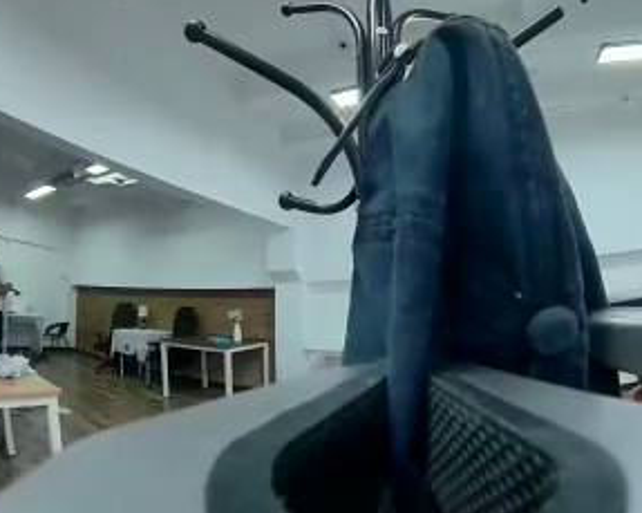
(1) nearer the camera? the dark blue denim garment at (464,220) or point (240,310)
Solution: That would be the dark blue denim garment at (464,220).
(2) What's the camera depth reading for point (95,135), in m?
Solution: Around 2.20 meters.
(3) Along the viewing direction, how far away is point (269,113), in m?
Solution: 3.59 meters or so.
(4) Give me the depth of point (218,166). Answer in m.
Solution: The camera is 3.22 meters from point (218,166).
